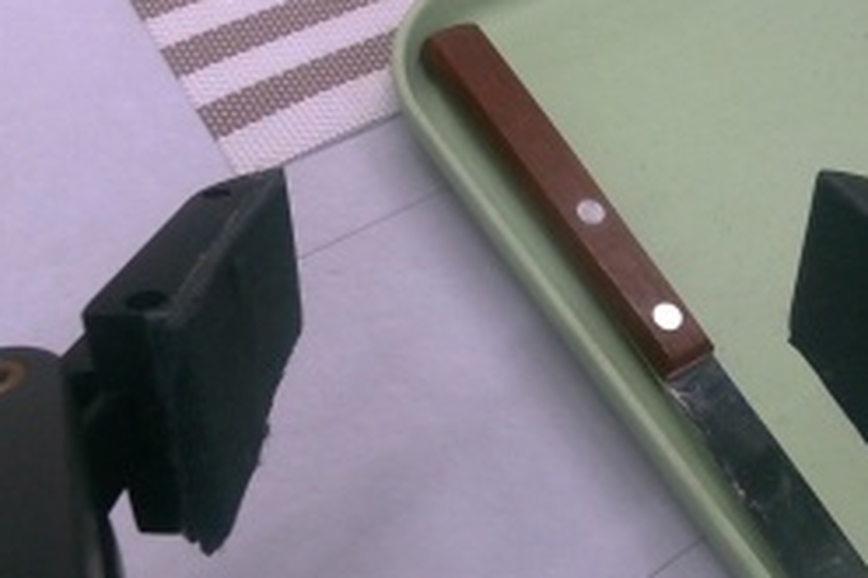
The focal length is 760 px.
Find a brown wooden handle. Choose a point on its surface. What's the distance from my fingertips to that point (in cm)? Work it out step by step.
Where the fingertips would meet: pixel (534, 261), depth ≈ 10.8 cm
Brown wooden handle: pixel (467, 64), depth ≈ 17.7 cm
Forward = object depth − fingertip depth = 17.7 − 10.8 = 6.9 cm
Right of the fingertips ≈ -1.3 cm
Down from the fingertips ≈ -4.9 cm
Total distance = √(forward² + right² + down²) = √(6.9² + (-1.3)² + (-4.9)²) = 8.6 cm
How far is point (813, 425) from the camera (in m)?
0.154
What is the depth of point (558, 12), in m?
0.199
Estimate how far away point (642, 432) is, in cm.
14.5
